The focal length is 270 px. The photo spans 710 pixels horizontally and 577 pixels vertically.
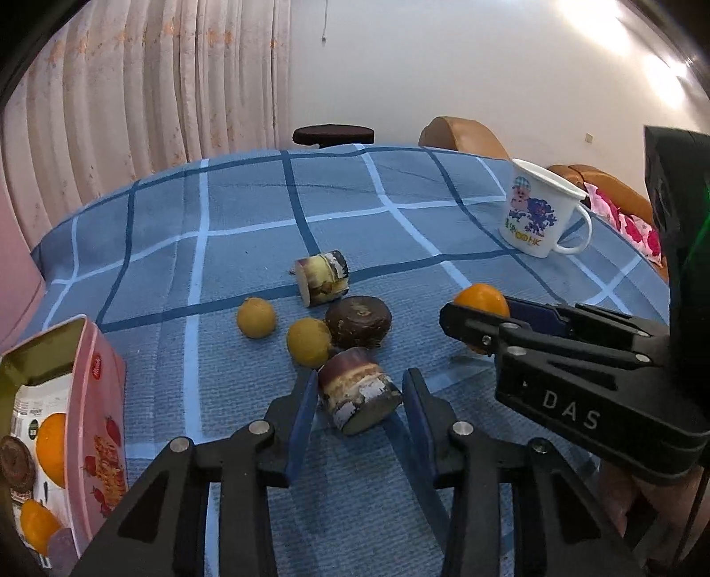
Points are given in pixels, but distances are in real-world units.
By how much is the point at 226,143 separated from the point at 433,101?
1.709 m

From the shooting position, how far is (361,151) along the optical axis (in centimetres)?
32.3

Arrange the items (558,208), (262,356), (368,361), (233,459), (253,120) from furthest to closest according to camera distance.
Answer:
1. (253,120)
2. (558,208)
3. (262,356)
4. (368,361)
5. (233,459)

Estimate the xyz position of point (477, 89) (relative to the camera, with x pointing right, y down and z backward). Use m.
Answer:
(1.023, -1.850, -1.617)

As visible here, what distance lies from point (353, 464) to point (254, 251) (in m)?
0.191

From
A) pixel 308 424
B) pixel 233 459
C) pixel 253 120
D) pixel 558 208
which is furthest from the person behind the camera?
pixel 253 120

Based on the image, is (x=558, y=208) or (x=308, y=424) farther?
(x=558, y=208)

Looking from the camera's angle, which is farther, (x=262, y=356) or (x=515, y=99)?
(x=515, y=99)

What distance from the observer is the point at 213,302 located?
18.2cm

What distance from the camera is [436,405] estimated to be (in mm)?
87

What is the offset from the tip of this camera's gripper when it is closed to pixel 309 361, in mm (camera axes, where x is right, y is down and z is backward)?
(-26, -5, -12)

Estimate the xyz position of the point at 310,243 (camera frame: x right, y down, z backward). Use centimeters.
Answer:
(-4.3, -5.7, -24.3)

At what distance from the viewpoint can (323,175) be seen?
0.301 metres

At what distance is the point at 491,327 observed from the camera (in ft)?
0.369

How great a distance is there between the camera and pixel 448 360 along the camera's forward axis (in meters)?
0.162

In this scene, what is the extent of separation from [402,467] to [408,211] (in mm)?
265

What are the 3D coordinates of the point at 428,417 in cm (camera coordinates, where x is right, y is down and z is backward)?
(2.3, 3.6, -8.2)

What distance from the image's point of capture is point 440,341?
172 mm

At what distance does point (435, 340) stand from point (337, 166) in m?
0.249

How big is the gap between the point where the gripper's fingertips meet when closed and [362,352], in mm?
13

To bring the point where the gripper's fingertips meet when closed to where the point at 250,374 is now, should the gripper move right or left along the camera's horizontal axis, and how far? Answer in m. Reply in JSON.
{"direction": "left", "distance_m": 0.062}

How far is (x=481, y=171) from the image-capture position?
0.357 meters

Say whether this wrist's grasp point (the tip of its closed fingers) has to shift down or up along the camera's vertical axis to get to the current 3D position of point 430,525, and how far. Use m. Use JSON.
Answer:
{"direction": "down", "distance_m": 0.067}

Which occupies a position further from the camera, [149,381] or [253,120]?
[253,120]

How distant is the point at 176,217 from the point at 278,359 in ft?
0.738

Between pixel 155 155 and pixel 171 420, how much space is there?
4.436ft

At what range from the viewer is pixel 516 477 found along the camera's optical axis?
0.060 m
